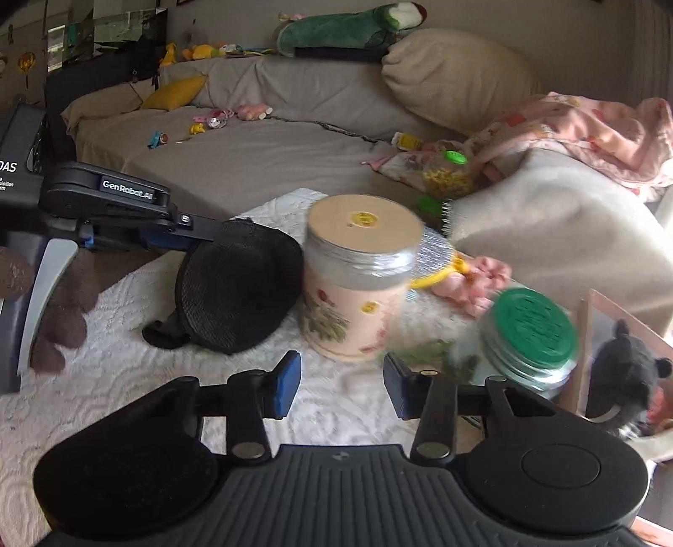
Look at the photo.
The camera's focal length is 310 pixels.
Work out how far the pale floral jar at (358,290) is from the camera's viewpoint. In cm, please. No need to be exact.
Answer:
18 cm
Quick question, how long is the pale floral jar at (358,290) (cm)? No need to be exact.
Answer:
12 cm
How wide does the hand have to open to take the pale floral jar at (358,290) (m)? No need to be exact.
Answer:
0.07 m
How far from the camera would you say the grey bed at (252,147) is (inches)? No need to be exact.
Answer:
30 in
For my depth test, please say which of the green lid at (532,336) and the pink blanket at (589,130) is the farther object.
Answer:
the pink blanket
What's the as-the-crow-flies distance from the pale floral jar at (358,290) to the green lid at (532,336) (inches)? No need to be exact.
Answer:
4 in
